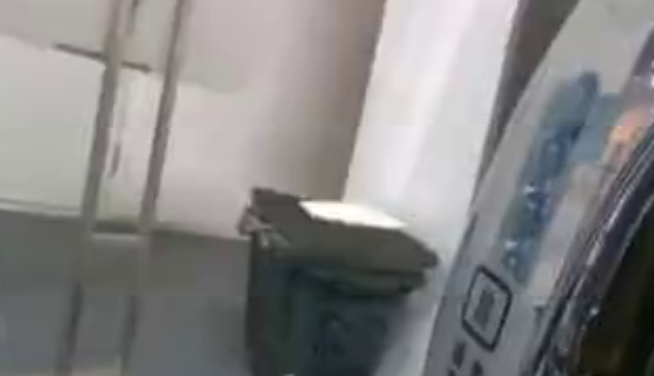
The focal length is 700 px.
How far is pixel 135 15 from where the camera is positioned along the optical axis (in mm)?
1275

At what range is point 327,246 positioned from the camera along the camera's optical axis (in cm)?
131.4

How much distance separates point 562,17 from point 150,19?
3.617ft

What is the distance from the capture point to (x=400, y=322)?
1.47 metres

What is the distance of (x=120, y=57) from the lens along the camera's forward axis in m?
1.26

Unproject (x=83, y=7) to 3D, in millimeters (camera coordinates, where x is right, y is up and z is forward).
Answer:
(-402, 299, 1229)

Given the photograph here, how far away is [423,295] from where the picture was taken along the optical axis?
4.771 ft

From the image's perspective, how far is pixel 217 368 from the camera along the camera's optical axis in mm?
1627

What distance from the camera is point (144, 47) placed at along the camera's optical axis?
129.7cm

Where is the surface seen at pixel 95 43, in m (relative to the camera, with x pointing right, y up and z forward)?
(-0.391, 0.246, 1.256)

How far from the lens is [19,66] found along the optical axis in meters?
2.82

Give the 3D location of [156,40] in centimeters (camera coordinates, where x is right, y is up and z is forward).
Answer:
(-30.0, 26.1, 130.4)

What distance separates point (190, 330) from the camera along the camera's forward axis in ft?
6.11
